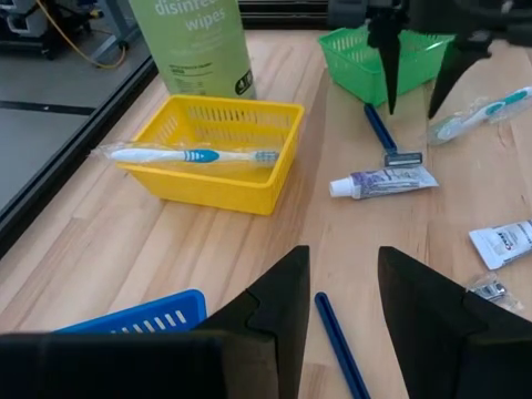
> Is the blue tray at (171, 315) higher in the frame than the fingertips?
no
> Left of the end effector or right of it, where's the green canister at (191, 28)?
left
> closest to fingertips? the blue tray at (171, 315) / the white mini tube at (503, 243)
blue tray
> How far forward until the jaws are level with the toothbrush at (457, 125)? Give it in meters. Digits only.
0.31
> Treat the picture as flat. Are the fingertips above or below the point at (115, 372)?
above
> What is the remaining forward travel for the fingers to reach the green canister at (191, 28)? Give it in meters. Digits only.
0.30
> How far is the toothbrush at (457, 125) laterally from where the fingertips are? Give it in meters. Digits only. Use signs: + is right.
0.15
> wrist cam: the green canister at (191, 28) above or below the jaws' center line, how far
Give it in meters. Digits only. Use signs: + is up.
0.10
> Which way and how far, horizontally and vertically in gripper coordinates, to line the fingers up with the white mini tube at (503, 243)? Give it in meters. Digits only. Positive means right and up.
0.14, -0.07
